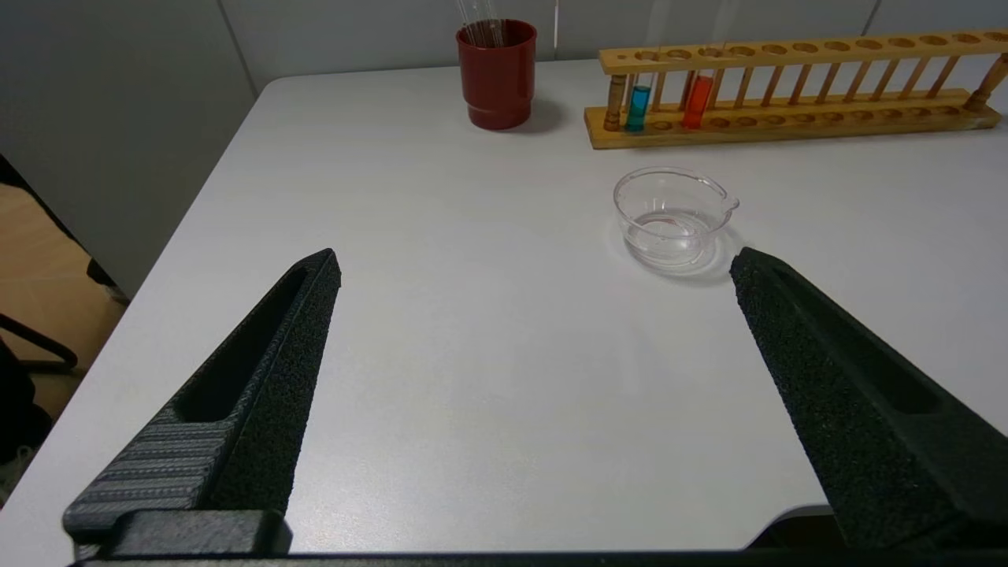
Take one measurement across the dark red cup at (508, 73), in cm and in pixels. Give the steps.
Real span ~ 7.3 cm
Edges: (462, 79), (534, 70)
Span in the image = sqrt((534 - 462)**2 + (79 - 70)**2) = 73 px
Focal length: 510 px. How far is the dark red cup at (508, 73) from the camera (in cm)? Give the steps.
Depth = focal length * real span / span in the image = 510 * 7.3 / 73 = 51.0 cm
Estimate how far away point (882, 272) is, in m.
0.38
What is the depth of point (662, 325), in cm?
35.2
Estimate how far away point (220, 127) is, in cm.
73.8
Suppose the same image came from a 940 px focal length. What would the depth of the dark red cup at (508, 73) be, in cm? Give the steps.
Depth = focal length * real span / span in the image = 940 * 7.3 / 73 = 94.0 cm
